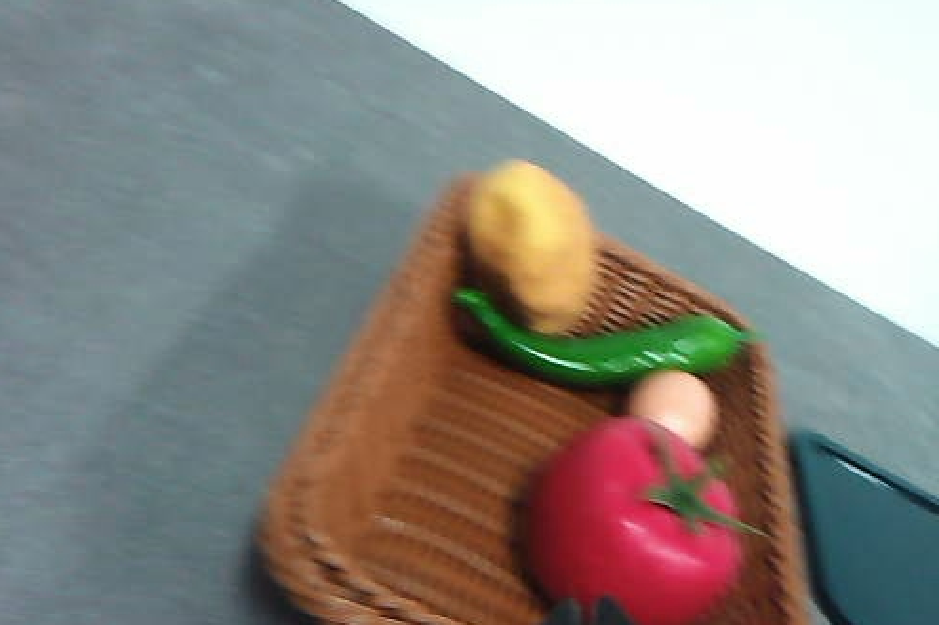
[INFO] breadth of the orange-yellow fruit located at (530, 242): 7.8 centimeters
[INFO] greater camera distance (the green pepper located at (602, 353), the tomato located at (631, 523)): the green pepper
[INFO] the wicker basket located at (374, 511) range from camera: 32.6 centimeters
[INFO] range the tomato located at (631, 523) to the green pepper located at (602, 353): 15.4 centimeters
